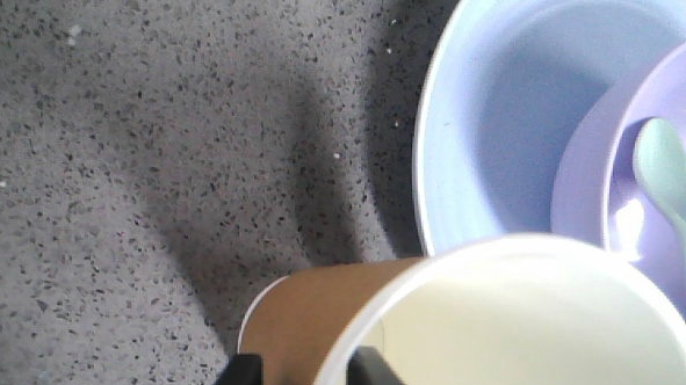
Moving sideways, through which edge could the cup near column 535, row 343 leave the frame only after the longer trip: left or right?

left

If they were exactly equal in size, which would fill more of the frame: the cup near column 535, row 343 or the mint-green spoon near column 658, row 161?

the cup

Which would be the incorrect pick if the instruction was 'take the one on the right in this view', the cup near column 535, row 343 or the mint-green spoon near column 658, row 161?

the cup

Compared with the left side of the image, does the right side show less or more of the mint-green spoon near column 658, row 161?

more

